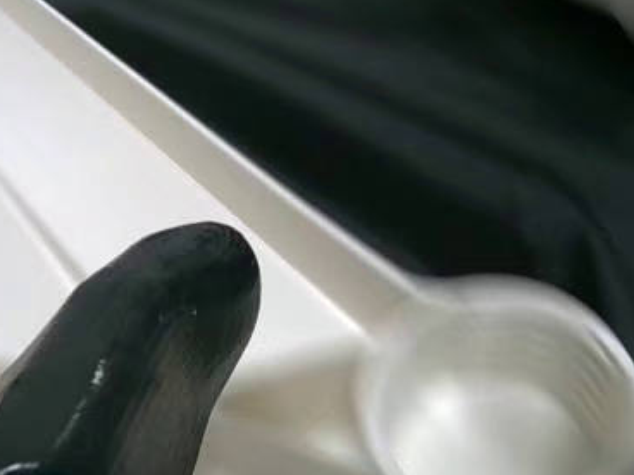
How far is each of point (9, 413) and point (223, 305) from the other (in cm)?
3.3

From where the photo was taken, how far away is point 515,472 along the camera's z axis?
0.147 metres

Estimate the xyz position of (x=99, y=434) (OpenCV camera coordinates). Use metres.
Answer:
(-0.018, 0.016, 0.061)

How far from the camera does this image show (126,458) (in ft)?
0.212

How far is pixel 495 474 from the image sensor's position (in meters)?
0.148

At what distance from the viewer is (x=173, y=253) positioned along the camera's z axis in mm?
85

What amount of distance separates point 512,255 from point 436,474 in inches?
2.99

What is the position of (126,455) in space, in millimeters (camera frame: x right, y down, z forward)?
(-16, 19, 64)

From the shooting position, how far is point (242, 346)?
103mm

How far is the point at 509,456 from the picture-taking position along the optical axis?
0.492 ft

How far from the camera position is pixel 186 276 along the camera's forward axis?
3.22 inches

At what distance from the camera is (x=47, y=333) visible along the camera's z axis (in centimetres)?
7.2

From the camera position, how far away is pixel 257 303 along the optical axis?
107 millimetres

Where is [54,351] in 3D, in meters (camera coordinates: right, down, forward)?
(-0.024, 0.010, 0.067)
